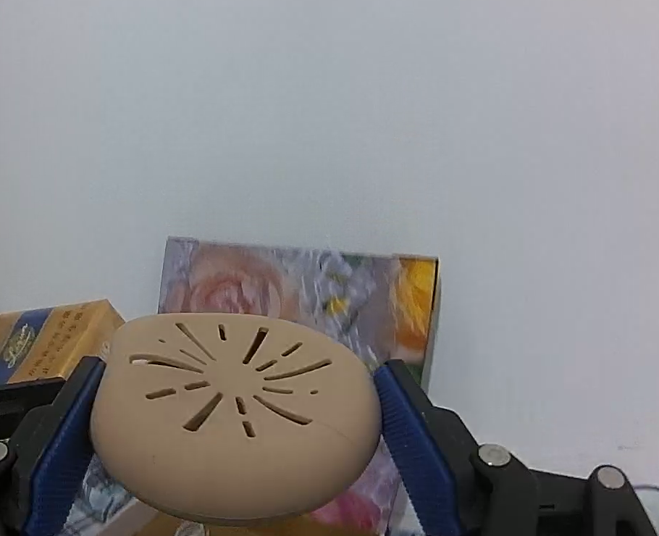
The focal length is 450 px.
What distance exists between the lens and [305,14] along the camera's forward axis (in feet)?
1.347

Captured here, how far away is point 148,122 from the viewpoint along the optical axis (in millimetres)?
486

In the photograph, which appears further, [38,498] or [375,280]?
[375,280]

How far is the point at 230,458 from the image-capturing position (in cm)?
9.2

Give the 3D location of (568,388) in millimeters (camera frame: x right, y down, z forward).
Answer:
(244, 119, 389)

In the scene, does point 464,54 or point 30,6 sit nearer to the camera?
point 464,54

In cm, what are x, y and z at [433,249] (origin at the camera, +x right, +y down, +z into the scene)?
(9.8, -1.7, 41.2)

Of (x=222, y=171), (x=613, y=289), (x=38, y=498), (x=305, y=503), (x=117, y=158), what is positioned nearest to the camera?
(x=38, y=498)

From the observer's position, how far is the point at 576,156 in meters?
0.359

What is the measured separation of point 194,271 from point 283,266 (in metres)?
0.107

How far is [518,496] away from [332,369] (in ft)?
0.206

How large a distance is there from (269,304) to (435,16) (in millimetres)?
329

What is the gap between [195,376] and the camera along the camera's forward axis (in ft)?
0.363

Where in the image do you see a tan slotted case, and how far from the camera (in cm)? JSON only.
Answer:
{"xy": [237, 419], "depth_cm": 10.2}

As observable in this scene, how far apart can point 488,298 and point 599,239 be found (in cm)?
12.5

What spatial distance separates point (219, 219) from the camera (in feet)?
1.550

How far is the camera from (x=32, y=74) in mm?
543

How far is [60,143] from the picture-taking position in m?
0.538
